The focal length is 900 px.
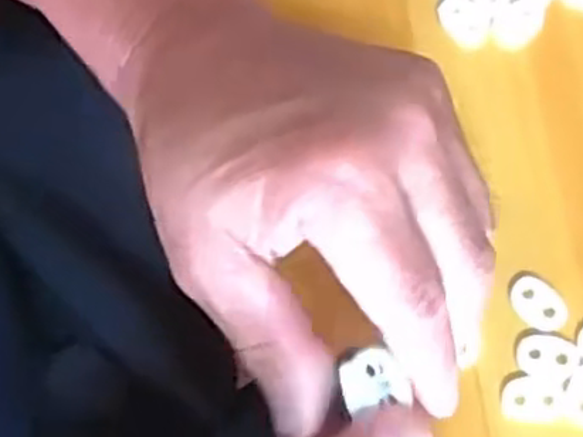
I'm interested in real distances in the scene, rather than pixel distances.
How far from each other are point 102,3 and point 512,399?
19.4 centimetres

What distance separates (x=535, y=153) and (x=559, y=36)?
2.10 inches

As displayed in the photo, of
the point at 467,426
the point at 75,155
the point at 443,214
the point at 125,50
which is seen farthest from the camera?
the point at 75,155

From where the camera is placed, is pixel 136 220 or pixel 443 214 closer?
pixel 443 214

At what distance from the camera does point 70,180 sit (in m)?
0.430

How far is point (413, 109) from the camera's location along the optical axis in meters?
0.244

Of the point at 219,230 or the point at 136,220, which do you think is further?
the point at 136,220

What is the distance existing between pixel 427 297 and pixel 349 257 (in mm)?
25

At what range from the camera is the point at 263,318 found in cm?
26.1

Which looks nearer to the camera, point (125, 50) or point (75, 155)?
point (125, 50)

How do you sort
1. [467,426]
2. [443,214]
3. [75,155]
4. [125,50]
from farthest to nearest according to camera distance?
1. [75,155]
2. [467,426]
3. [125,50]
4. [443,214]

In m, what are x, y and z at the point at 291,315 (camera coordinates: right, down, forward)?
(0.001, 0.027, 0.262)

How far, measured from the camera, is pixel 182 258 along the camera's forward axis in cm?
26.6

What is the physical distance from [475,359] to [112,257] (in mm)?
185

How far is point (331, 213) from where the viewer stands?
23.6 centimetres

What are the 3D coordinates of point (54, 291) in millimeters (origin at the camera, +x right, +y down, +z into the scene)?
(-105, 32, 438)

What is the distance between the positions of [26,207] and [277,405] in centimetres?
21.0

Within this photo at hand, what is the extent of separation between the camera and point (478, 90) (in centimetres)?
36.2

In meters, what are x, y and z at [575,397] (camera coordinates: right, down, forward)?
(0.103, 0.066, 0.321)

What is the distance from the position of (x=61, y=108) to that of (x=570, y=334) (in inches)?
9.67

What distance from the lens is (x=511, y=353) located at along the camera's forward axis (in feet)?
1.083

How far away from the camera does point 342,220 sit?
23.6 centimetres

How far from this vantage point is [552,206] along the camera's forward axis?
0.342m
